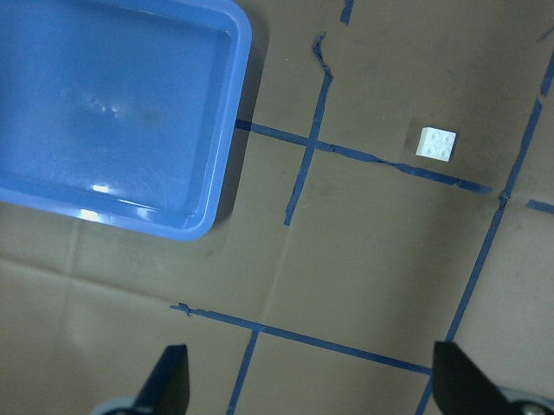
relative to the white block at pixel x=435, y=142, is the blue tray at pixel x=119, y=90 left or right in the picture?
=> left
Would the gripper's fingertips pass the white block at pixel x=435, y=142 on a forward move of 5.9 inches? Reply YES or NO.
=> NO
If the gripper has to get closer to the blue tray at pixel x=119, y=90, which way should it move vertically in the image, down or up?
=> up
